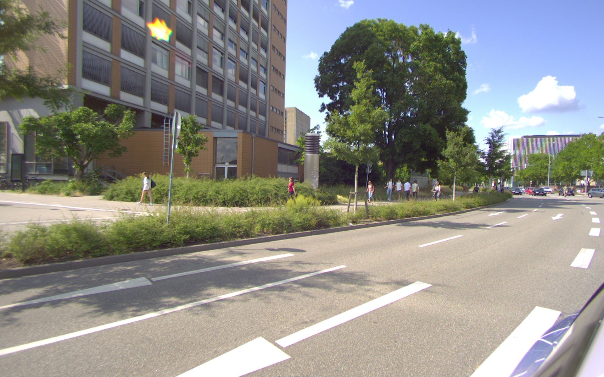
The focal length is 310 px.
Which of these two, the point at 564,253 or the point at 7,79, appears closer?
the point at 7,79

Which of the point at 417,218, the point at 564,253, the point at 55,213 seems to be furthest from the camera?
the point at 417,218

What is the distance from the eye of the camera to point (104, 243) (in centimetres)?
626

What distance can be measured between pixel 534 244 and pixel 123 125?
24148mm

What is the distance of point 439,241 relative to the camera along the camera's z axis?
28.2 feet

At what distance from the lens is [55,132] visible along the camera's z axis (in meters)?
21.5

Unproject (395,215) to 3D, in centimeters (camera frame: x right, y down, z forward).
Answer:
(439, 132, 1399)

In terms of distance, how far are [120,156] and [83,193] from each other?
3.39 m

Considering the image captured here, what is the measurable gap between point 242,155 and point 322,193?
27.1 feet

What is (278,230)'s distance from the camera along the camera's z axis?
9276 millimetres

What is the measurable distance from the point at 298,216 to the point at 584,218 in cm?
1502

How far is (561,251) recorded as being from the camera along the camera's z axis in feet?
23.9

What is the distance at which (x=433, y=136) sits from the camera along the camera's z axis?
1103 inches

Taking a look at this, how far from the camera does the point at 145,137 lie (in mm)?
26156

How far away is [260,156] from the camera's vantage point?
88.6 feet

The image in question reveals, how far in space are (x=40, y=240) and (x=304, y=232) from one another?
241 inches

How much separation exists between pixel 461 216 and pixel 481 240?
808 centimetres

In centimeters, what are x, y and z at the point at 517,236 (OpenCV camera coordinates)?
(679, 153, 965)

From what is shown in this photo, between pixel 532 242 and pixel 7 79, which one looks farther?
pixel 532 242

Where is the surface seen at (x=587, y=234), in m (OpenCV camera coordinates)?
(9.32, 1.54, 10.06)

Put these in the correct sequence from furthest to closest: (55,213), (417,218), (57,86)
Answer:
1. (417,218)
2. (55,213)
3. (57,86)

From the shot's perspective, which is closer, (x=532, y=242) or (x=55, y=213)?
(x=532, y=242)

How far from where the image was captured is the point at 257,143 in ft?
86.6
